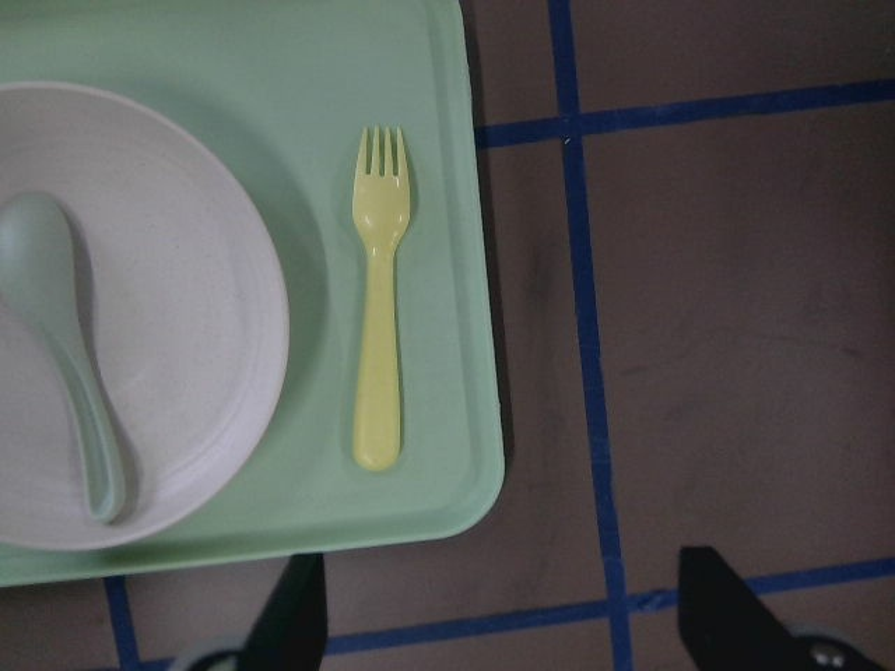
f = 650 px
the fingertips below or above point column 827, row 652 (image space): Above.
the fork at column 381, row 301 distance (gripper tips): 165 mm.
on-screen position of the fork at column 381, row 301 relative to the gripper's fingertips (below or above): Above.
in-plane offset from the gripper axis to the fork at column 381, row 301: Left: 45 mm, up: 60 mm.
